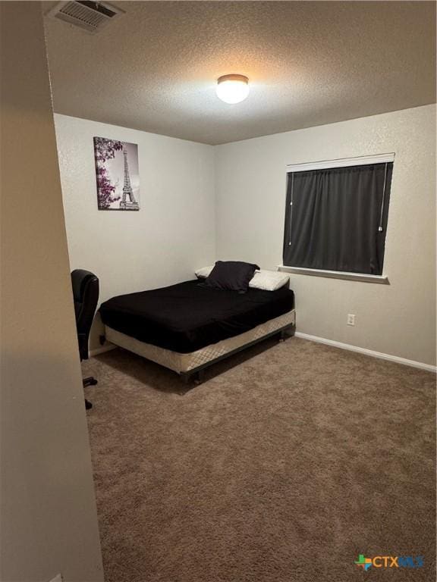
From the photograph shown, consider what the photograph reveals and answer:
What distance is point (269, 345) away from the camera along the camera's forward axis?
12.6 feet

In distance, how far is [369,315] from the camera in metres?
3.51

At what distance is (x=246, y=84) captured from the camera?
224cm

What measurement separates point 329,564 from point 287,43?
8.45 ft

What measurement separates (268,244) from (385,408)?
7.59 ft

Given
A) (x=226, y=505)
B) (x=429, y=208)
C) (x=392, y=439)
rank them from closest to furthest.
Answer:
(x=226, y=505) → (x=392, y=439) → (x=429, y=208)

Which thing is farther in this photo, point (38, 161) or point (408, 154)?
point (408, 154)

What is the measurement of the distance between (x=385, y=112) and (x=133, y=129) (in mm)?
2529

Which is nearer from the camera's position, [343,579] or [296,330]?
[343,579]

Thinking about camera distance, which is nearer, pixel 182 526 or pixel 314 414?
pixel 182 526

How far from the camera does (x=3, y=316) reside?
0.75m

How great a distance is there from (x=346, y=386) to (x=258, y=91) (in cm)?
252

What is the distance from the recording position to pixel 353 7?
151 cm

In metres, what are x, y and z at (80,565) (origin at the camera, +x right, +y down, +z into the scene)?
(-0.42, 0.84, 1.02)

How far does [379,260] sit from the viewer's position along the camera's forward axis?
133 inches

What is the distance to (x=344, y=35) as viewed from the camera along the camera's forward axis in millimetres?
1755

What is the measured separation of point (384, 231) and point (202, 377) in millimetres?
2270

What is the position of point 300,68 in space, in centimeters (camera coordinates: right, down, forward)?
(52, -143, 213)

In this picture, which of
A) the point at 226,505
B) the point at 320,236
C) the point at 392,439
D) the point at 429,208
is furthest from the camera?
the point at 320,236

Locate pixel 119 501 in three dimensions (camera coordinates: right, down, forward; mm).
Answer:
(-525, 1115, 1767)

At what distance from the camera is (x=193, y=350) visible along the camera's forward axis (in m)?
2.80

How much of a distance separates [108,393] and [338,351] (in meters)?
2.42

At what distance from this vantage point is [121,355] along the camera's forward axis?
11.9 ft
